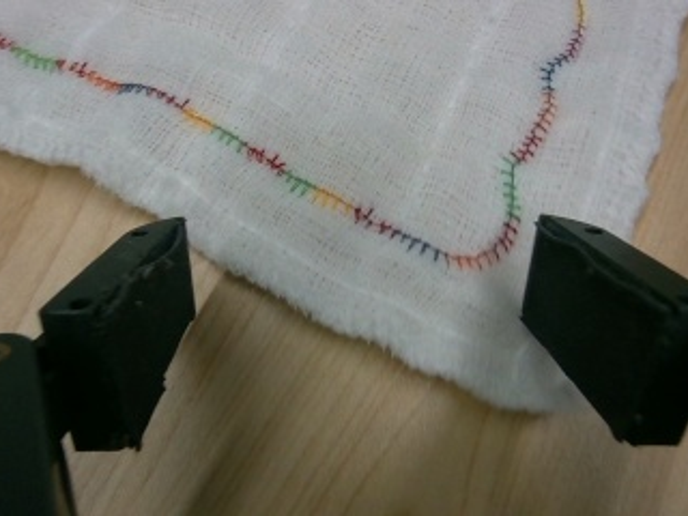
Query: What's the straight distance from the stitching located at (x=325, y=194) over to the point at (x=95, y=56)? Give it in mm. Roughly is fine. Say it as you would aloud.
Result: Seventy-nine millimetres
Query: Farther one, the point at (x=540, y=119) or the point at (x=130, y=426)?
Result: The point at (x=540, y=119)
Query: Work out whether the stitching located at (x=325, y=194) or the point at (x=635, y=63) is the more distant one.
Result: The point at (x=635, y=63)
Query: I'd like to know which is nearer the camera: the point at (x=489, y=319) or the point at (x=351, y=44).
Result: The point at (x=489, y=319)
